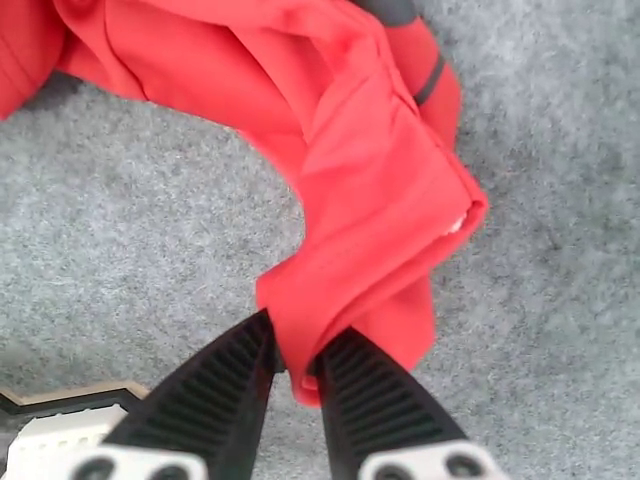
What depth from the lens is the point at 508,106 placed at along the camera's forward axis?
187 millimetres

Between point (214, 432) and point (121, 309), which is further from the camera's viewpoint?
point (121, 309)

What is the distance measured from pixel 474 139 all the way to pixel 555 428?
0.569 feet

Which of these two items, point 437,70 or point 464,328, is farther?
point 464,328

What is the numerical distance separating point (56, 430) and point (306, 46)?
221 millimetres

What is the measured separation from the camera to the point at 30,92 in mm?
167

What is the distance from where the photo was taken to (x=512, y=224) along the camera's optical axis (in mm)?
206

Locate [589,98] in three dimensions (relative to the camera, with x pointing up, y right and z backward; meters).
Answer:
(0.059, 0.107, -0.187)

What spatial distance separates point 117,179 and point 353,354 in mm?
137

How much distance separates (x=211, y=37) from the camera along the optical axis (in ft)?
0.51

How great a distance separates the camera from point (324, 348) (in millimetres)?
119

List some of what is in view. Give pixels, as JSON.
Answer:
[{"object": "red shirt", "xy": [350, 199]}]

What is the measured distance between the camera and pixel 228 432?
85mm

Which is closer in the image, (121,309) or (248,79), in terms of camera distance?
(248,79)

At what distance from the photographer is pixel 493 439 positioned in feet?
0.84

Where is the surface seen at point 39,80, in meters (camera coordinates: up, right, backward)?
(0.058, -0.105, -0.164)

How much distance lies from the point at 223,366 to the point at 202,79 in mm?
103

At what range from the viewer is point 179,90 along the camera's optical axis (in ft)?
0.53
